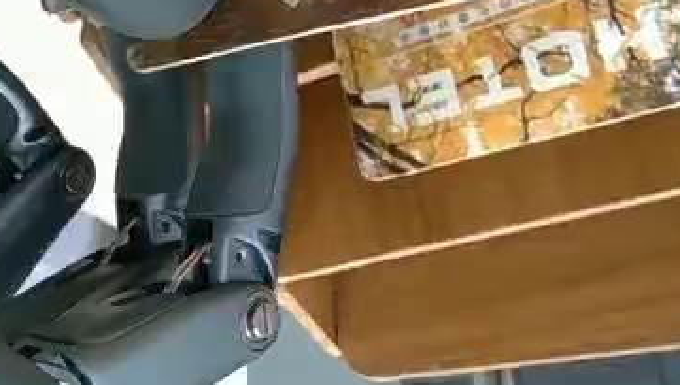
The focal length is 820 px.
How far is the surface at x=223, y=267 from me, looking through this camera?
13.1 cm
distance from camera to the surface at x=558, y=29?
13.6 cm
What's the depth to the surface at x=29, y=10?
28.9 cm
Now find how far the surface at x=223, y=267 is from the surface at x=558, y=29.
6.5 cm
